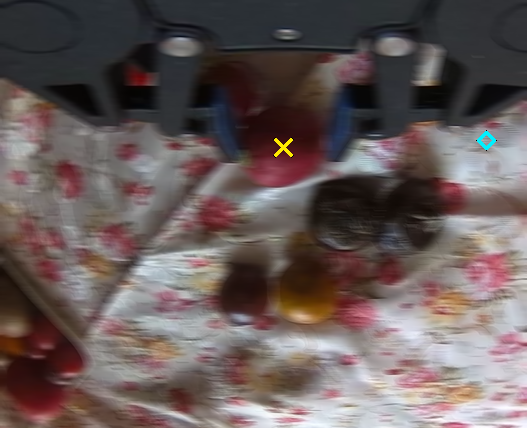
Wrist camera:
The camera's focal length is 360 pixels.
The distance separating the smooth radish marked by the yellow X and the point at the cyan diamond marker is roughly 10.2 centimeters.
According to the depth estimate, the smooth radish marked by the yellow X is 14.3 centimeters from the camera.
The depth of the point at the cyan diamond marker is 15.2 centimeters.
